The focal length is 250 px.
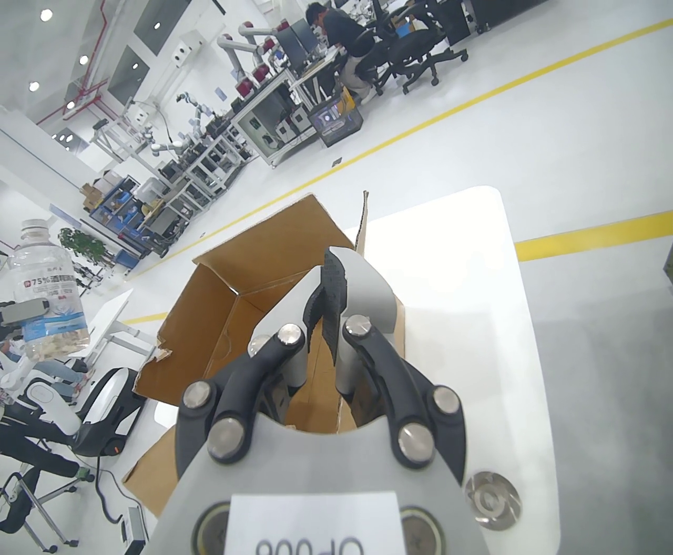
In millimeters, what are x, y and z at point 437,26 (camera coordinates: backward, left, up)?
(-2315, -1134, 2482)

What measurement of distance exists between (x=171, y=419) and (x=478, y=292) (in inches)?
33.56

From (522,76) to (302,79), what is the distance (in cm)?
218.1

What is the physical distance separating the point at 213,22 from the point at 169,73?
142.8 cm

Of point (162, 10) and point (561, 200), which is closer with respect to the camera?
point (561, 200)

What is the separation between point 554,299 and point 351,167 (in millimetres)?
1982

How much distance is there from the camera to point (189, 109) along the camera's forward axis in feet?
17.26

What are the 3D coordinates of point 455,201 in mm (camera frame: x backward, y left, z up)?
(-537, -282, 155)

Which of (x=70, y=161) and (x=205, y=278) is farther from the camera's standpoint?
(x=70, y=161)

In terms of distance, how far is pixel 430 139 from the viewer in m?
1.90

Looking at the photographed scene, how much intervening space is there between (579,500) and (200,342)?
3.229 ft

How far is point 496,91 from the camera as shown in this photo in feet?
5.77

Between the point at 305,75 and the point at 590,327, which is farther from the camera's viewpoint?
the point at 305,75

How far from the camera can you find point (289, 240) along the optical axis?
0.40 metres

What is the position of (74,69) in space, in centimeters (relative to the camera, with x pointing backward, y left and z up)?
(-475.8, 533.6, 434.4)

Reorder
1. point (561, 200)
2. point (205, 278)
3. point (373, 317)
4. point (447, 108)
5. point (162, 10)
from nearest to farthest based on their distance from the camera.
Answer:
point (373, 317) < point (205, 278) < point (561, 200) < point (447, 108) < point (162, 10)

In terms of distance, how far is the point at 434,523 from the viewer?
4.6 centimetres

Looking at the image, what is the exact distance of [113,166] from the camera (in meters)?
5.17

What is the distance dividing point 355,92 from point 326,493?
3.96 m

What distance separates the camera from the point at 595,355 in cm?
68.3

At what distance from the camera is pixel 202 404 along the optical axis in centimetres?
6.8

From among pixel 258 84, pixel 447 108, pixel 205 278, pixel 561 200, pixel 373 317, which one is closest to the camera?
pixel 373 317

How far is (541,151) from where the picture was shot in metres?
1.23
